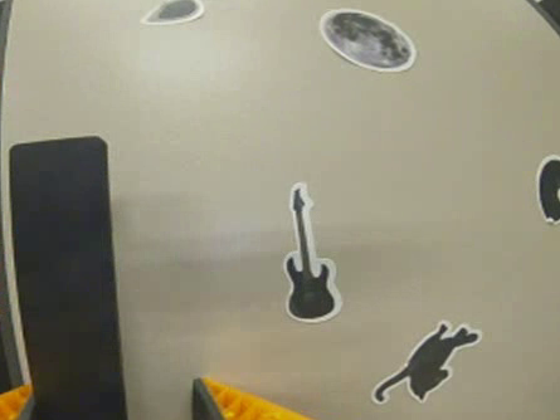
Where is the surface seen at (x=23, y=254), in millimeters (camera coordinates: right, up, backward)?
(-84, -16, -105)

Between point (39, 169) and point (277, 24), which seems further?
point (277, 24)

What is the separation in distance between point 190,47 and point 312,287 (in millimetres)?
133

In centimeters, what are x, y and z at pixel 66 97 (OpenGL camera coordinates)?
(-9.0, 6.1, -14.5)

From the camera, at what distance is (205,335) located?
0.148 meters

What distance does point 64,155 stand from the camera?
0.364 feet

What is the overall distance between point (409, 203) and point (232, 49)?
11.5 cm

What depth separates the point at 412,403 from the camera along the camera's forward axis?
16.8cm

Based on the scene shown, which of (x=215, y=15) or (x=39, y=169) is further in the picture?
(x=215, y=15)

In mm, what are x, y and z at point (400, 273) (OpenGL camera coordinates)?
(61, -30, -171)

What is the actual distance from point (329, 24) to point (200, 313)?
17.9 cm

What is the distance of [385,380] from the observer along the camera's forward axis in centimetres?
16.5

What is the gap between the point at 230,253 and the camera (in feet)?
0.505

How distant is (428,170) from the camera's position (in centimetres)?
18.1

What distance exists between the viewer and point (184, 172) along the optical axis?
153mm

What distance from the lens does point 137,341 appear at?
0.460 feet

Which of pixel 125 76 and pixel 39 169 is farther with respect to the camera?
pixel 125 76

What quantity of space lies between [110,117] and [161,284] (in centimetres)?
8.4

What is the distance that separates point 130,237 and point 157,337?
0.161 ft

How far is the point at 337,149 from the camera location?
6.71 inches

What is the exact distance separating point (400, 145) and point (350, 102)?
3.3 cm
